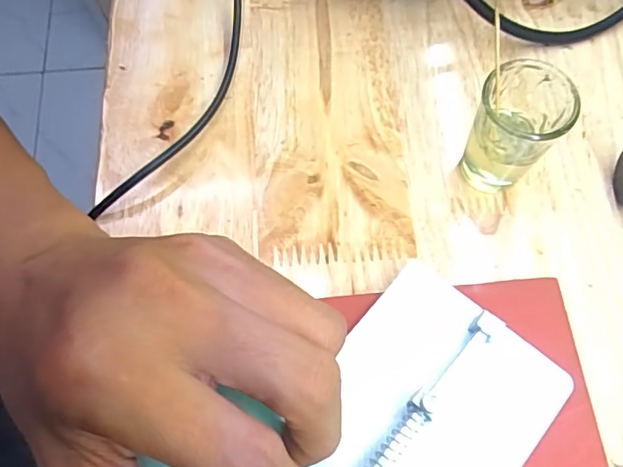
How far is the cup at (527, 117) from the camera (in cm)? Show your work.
Endpoints: (462, 177), (568, 76)
Real size ≈ 6.2 cm
Apparent size = √((568 − 462)² + (177 − 76)²) = 146 px
Focal length ≈ 490 px
Distance from the camera = focal length × real size ÷ apparent size = 490 × 6.2 ÷ 146 = 20.8 cm
